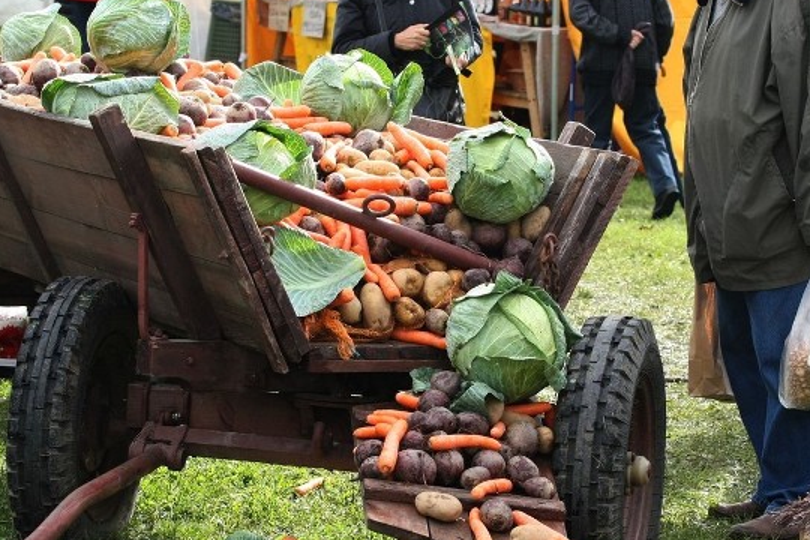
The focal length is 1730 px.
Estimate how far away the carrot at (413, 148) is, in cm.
557.0
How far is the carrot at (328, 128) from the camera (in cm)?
563.3
